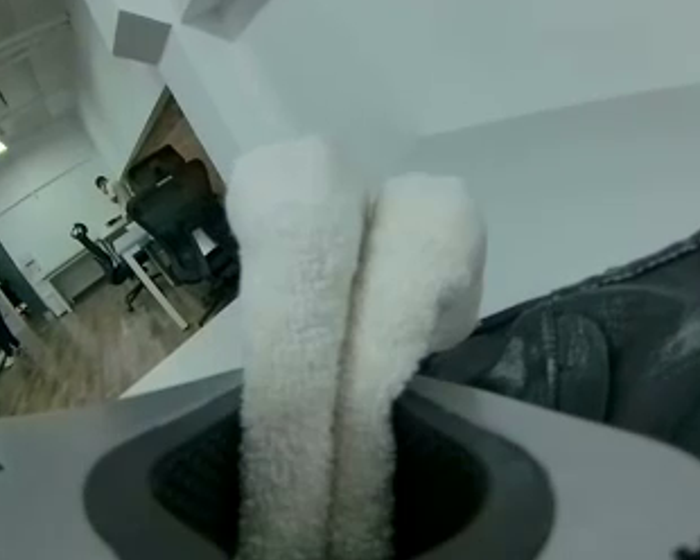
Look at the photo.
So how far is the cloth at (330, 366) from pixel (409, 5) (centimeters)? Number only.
83.7

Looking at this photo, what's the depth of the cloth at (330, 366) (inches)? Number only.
3.1

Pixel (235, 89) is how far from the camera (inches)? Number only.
43.8

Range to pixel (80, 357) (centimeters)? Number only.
288.7

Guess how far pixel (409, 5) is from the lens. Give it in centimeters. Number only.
60.8

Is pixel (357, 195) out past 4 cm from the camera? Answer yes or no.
Yes

